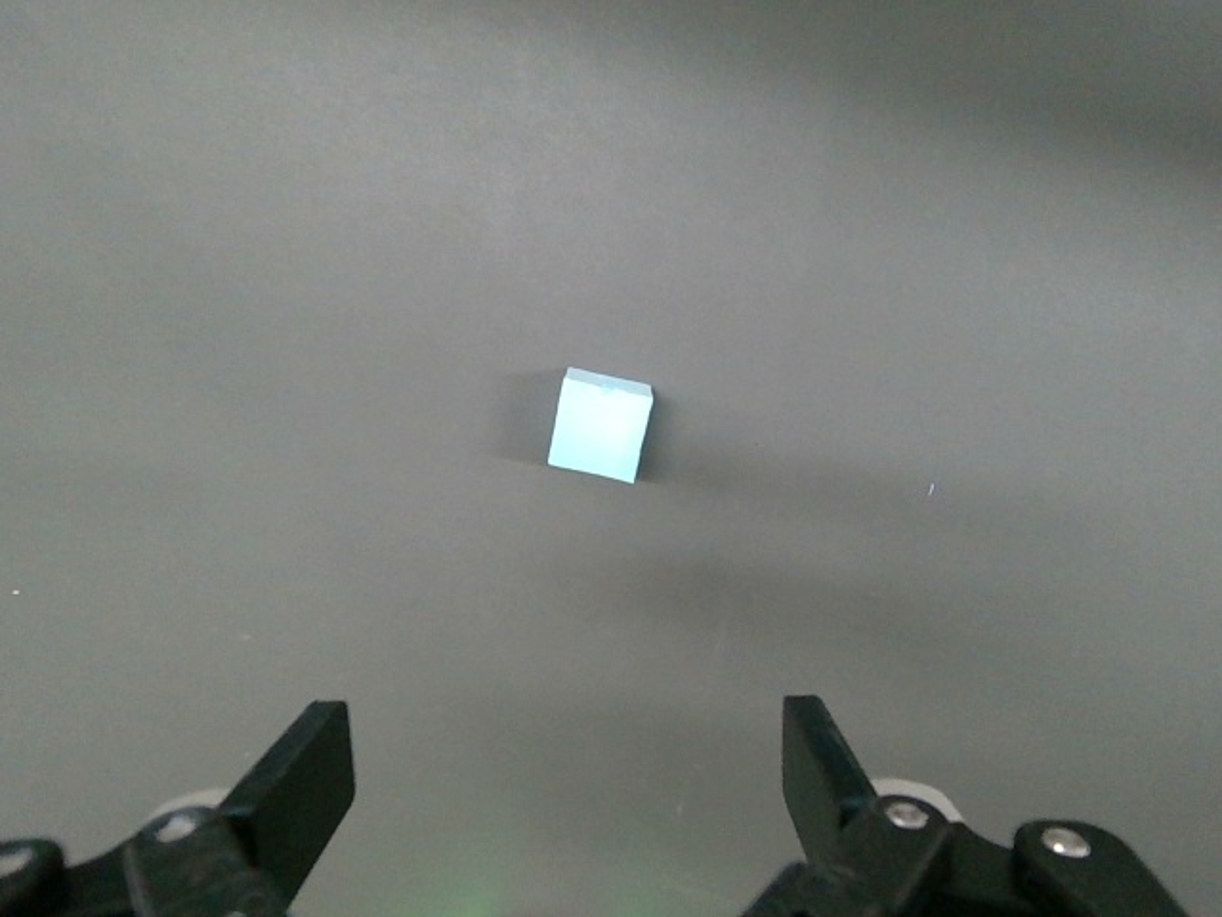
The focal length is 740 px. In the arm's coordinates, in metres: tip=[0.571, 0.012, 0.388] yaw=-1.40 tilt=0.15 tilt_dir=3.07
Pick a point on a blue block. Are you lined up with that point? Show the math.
Blue block: at (600, 425)
Where the gripper would land: (618, 448)
Gap right in the image ≈ -0.012 m
Gap up in the image ≈ 0.015 m
Image right, in the arm's axes = (cos(yaw), sin(yaw)) = (cos(-1.40), sin(-1.40)) = (0.170, -0.985)
Image up, in the arm's axes = (-sin(yaw), cos(yaw)) = (0.985, 0.170)
Move = gap right × image right + gap up × image up = -0.012 × (0.170, -0.985) + 0.015 × (0.985, 0.170) = (0.013, 0.014) m
New position = tip + move = (0.571, 0.012) + (0.013, 0.014) = (0.584, 0.026) m
Distance to move = √(0.013² + 0.014²) = 0.019 m
Lined up (within 0.02 m)? 0.019 < 0.02, so yes
